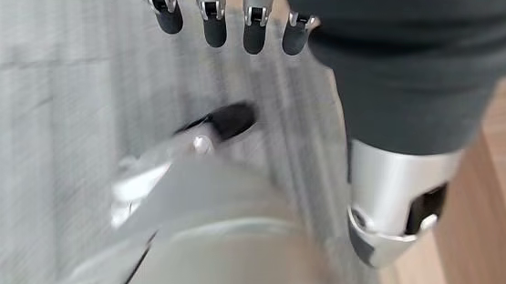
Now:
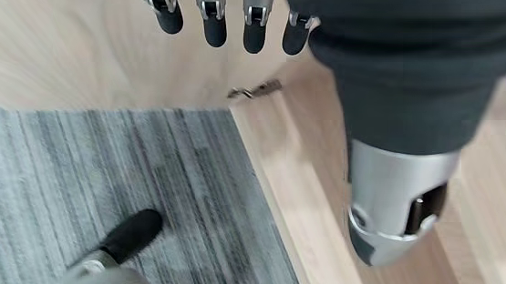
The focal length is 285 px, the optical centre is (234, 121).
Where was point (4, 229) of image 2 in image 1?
[131, 84]
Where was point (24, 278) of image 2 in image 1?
[140, 126]
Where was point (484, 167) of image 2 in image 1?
out of view
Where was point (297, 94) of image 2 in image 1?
hidden
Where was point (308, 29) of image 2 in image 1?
on the gripper
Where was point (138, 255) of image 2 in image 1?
[230, 137]
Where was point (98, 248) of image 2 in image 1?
[204, 117]
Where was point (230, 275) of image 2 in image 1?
[303, 179]
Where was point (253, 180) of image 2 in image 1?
[335, 106]
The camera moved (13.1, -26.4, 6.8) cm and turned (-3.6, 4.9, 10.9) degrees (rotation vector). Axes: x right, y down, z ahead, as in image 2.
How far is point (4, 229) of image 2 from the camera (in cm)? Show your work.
In image 1: (131, 84)
Lens distortion: small
With the camera's turn undone = (131, 84) rotated by (3.6, -4.9, -10.9) degrees = (94, 88)
Shift in y = 88 - 229 = -141 px
Pixels from centre = 88 - 121 = -33 px
Depth = (focal length * move down - pixels from centre * move ahead) / shift = (285 * (-26.4) - (-33) * 6.8) / (-141) = (-7524 - (-224.4)) / (-141) = -7299.6 / (-141) = 51.8 cm
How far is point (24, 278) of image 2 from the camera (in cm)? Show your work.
In image 1: (140, 126)
Lens distortion: small
With the camera's turn undone = (140, 126) rotated by (3.6, -4.9, -10.9) degrees = (113, 129)
Shift in y = 129 - 278 = -149 px
Pixels from centre = 129 - 121 = 8 px
Depth = (focal length * move down - pixels from centre * move ahead) / shift = (285 * (-26.4) - 8 * 6.8) / (-149) = (-7524 - 54.4) / (-149) = -7578.4 / (-149) = 50.9 cm
